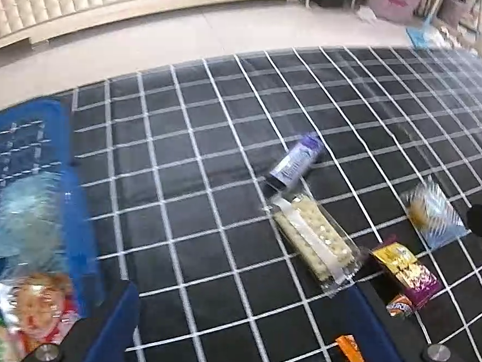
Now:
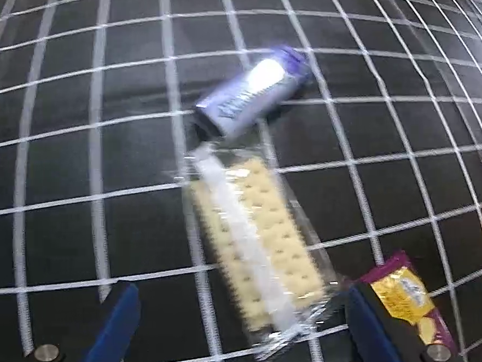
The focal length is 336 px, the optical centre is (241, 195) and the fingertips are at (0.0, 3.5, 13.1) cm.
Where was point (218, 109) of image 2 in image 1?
[281, 174]
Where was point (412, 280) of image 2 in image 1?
[401, 247]
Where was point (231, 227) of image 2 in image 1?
[300, 231]
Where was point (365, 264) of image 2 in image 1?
[374, 243]
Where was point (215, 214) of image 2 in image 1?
[291, 226]
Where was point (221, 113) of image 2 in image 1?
[283, 176]
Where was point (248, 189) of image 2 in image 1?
[304, 212]
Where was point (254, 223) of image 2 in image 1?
[311, 227]
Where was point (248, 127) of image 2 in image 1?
[297, 182]
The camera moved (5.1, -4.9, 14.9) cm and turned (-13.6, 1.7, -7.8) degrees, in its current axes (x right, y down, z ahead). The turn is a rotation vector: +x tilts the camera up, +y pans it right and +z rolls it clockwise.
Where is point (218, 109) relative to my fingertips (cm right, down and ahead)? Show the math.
In image 1: (281, 174)
Lens distortion: small
With the camera's turn undone = (281, 174) rotated by (13.6, -1.7, 7.8) degrees = (281, 97)
Disparity in x = 281 - 218 = 63 px
Pixels from centre = 281 - 241 = 40 px
Depth = (focal length * move right - pixels from centre * move ahead) / disparity = (336 * 5.1 - 40 * 14.9) / 63 = (1713.6 - 596) / 63 = 1117.6 / 63 = 17.7 cm
Right of the camera = (x - centre x) * depth / focal length = (218 - 241) * 17.7 / 336 = -1.2 cm
Down from the camera = (y - centre y) * depth / focal length = (109 - 195) * 17.7 / 336 = -4.5 cm
From the fingertips = (right, down, depth) - fingertips = (-1.2, -4.5, 17.7) - (0.0, 3.5, 13.1) = (-1.2, -8.0, 4.6) cm
Would closing now pinch that exact spot? no
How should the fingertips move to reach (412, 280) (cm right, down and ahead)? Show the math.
In image 1: (401, 247)
Lens distortion: large, but it mostly cancels out here
With the camera's turn undone = (401, 247) rotated by (13.6, -1.7, 7.8) degrees = (384, 187)
Disparity in y = 187 - 280 = -93 px
Pixels from centre = 187 - 195 = -8 px
Depth = (focal length * move down - pixels from centre * move ahead) / disparity = (336 * (-4.9) - (-8) * 14.9) / (-93) = (-1646.4 - (-119.2)) / (-93) = -1527.2 / (-93) = 16.4 cm
Right of the camera: about 9.4 cm
Down from the camera: about 4.7 cm
From the fingertips = (right, down, depth) - fingertips = (9.4, 4.7, 16.4) - (0.0, 3.5, 13.1) = (9.4, 1.2, 3.3) cm
Would closing now pinch that exact spot? no
